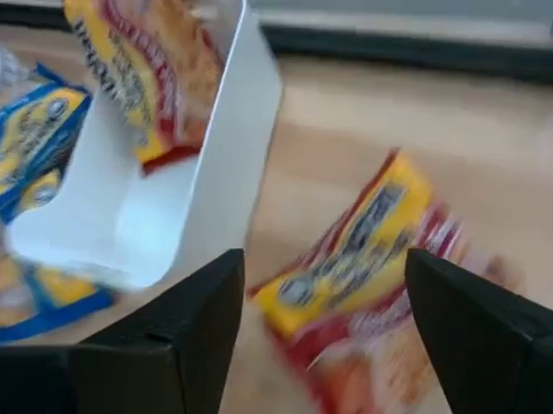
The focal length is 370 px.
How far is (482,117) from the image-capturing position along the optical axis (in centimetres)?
23.0

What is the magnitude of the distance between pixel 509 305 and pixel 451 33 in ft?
0.741

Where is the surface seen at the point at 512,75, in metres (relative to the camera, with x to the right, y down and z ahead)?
(0.146, -0.082, 0.223)

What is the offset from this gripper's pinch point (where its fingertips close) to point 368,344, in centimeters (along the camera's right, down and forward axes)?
(3.0, 5.2, 8.0)

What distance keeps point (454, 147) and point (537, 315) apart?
7.49 inches

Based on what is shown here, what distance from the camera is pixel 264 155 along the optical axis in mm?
277

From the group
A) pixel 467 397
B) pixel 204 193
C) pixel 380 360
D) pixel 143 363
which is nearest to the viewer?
pixel 143 363

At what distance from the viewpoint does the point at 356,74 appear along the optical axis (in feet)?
0.896

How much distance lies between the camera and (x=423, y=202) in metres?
0.193

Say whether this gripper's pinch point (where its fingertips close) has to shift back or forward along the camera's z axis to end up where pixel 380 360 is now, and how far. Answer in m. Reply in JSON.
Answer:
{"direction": "forward", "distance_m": 0.075}

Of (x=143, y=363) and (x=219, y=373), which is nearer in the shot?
(x=143, y=363)

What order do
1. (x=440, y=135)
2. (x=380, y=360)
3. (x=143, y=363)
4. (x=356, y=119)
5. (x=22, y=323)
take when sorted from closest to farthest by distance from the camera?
(x=143, y=363), (x=380, y=360), (x=440, y=135), (x=356, y=119), (x=22, y=323)

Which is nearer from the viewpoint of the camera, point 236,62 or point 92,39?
point 236,62

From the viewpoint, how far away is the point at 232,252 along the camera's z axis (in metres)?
0.102

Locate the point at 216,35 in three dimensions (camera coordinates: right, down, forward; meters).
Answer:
(-0.038, -0.109, 0.239)

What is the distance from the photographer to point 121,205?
318 mm

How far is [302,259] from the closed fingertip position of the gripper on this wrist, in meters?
0.126

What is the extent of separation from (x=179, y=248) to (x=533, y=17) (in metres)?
0.256

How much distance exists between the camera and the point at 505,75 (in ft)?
0.741

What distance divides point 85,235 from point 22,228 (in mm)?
44

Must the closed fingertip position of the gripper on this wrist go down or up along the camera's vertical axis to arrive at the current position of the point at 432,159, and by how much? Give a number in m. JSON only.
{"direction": "up", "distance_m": 0.049}

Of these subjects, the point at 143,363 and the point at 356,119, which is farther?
the point at 356,119

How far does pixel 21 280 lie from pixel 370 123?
29.7 cm

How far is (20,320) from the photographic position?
303 mm

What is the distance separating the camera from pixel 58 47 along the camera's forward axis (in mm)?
433

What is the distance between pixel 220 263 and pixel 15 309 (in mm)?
290

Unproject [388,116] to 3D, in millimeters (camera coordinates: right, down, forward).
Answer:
(78, -62, 255)
